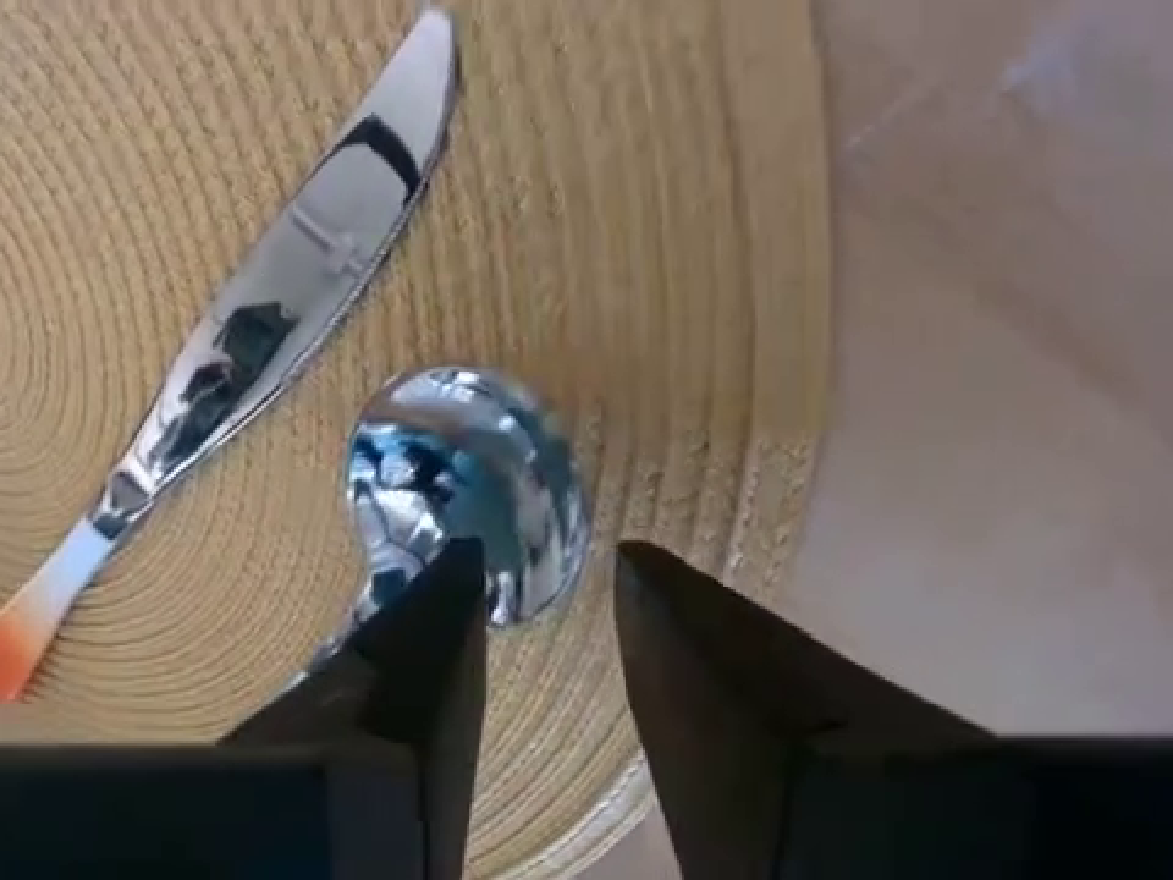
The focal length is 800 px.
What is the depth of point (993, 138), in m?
0.09
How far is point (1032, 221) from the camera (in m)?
0.09
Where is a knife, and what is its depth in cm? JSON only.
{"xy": [289, 292], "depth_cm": 13.7}
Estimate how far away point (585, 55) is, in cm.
10.3
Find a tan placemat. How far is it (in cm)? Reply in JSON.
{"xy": [3, 172], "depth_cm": 15.6}
